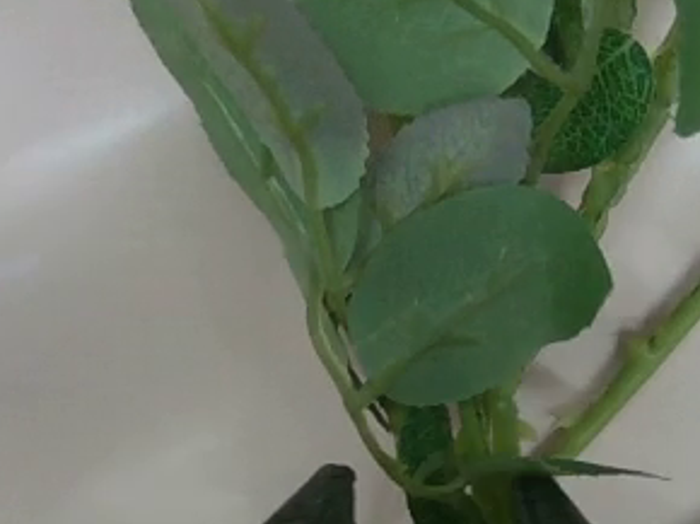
the point at (x=247, y=56) observed depth	11.2 cm
viewer distance to the point at (x=232, y=324)	17.3 cm
the point at (x=457, y=380) camera distance	11.7 cm
the point at (x=39, y=80)–the point at (x=232, y=324) distance	5.2 cm
the point at (x=310, y=460) farther than the point at (x=307, y=155) by	6.3 cm
